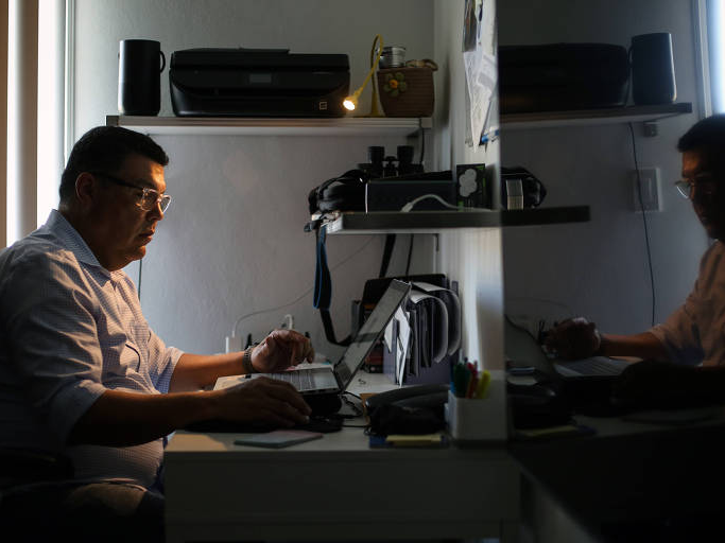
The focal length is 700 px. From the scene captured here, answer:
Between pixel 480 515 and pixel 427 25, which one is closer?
pixel 480 515

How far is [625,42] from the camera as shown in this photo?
90 centimetres

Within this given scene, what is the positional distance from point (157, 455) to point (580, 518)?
3.40 ft

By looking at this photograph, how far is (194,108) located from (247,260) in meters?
0.60

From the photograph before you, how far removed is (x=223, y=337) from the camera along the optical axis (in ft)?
8.70

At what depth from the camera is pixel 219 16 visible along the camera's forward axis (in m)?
2.65

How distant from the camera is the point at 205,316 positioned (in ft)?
8.71

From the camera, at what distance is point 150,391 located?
1.76 meters

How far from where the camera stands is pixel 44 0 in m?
2.44

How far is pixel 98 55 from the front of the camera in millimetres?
2642

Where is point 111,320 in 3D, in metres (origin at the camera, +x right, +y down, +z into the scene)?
(-0.57, 0.11, 1.61)

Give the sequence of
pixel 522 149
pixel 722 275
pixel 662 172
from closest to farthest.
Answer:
1. pixel 722 275
2. pixel 662 172
3. pixel 522 149

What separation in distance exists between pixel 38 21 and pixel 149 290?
985 mm

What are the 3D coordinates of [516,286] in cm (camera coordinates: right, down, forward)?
(26, 3, 120)

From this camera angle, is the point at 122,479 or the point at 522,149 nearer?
the point at 522,149

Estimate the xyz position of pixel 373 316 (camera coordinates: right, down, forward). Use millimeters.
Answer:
(27, 115, 1795)

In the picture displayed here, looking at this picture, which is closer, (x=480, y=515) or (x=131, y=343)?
(x=480, y=515)

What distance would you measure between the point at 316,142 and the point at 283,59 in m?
0.40

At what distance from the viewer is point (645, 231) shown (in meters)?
0.89

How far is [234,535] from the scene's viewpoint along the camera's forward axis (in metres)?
1.21

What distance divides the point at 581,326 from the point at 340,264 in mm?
1669

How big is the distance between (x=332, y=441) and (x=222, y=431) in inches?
8.6

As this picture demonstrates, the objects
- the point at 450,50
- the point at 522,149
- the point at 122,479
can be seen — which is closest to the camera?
the point at 522,149
